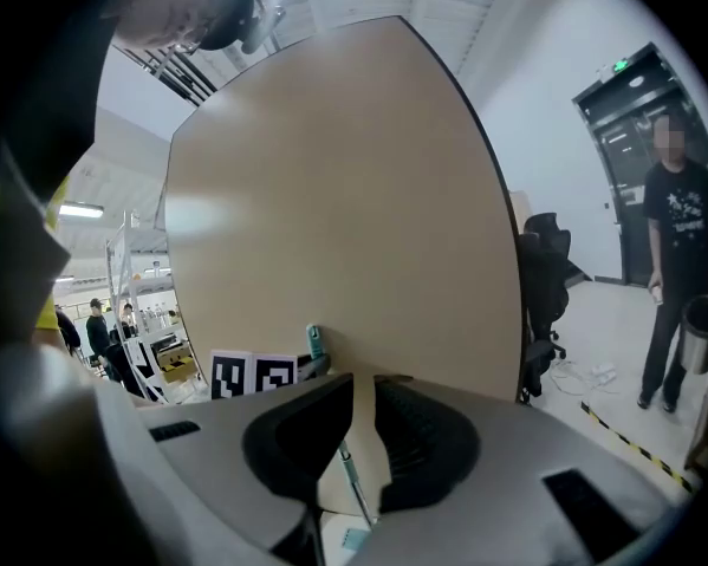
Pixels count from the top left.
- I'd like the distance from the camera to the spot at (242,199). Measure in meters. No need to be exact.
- It's about 0.34m away.
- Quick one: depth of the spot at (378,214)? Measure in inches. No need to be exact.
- 11in from the camera.
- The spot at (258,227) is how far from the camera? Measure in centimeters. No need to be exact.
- 33cm from the camera.
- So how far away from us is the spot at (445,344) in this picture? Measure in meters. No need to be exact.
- It's roughly 0.28m from the lens.
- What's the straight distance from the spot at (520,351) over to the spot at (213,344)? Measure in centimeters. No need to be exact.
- Estimated: 73cm.
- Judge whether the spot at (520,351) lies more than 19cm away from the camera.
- yes
